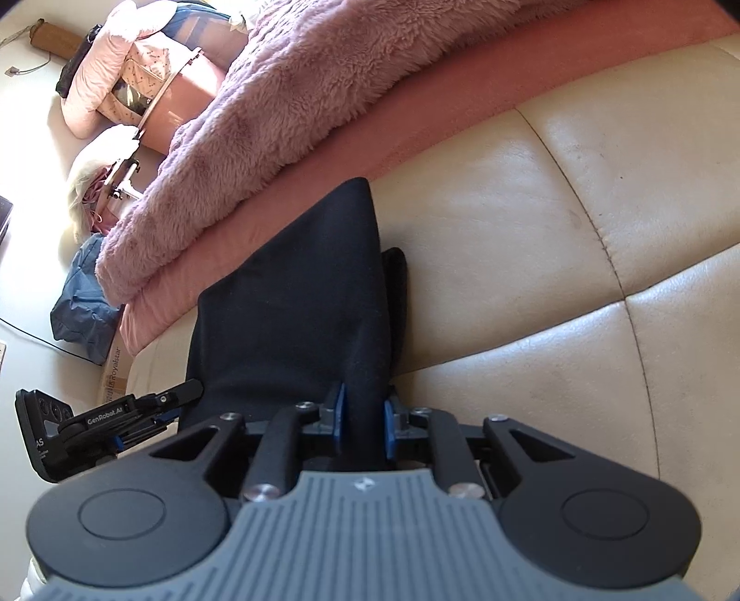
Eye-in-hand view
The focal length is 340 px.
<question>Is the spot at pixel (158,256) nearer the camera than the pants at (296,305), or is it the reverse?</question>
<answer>The pants at (296,305)</answer>
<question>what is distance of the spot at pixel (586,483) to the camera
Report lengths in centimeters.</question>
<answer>5.1 cm</answer>
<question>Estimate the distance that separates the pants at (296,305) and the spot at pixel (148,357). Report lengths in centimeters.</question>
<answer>48.7 cm</answer>
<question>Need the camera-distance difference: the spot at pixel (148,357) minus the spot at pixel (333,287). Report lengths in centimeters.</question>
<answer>34.7 cm</answer>
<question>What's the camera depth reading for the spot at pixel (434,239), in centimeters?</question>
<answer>18.8 cm</answer>
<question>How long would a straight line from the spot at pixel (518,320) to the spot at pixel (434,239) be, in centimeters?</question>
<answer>7.0 cm</answer>
